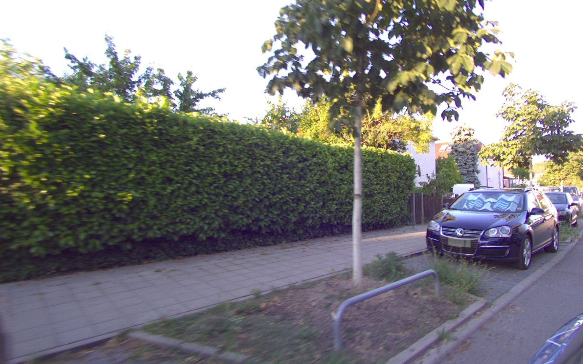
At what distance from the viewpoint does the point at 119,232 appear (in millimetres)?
5371

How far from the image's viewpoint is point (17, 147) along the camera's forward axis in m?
4.32

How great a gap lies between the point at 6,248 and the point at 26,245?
268mm

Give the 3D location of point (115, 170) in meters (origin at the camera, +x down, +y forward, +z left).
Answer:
(-0.19, 5.30, 2.85)

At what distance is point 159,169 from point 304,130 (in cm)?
760

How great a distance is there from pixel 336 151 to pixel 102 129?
17.9ft

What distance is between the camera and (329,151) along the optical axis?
8547 millimetres

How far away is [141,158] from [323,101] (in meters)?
3.21

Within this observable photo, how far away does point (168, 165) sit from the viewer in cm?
559

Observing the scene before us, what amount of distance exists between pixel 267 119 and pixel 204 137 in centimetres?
1075

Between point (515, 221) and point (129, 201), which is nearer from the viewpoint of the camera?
point (129, 201)

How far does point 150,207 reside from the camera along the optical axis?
17.9ft

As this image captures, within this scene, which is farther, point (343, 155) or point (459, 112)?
point (343, 155)

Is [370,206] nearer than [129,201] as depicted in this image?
No

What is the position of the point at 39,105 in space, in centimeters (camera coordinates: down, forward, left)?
(-103, 455, 349)

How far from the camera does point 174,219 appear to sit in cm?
586

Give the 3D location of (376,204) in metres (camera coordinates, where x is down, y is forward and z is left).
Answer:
(0.67, 9.93, -2.59)

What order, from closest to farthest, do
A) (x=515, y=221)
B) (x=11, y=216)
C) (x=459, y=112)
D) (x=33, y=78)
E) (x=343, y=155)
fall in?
(x=459, y=112)
(x=11, y=216)
(x=33, y=78)
(x=515, y=221)
(x=343, y=155)

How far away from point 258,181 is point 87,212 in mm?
3112

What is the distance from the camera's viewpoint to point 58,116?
468cm

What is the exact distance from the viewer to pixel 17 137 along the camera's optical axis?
4319 millimetres

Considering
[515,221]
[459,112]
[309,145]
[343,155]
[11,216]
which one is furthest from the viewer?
[343,155]

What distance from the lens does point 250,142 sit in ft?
22.1
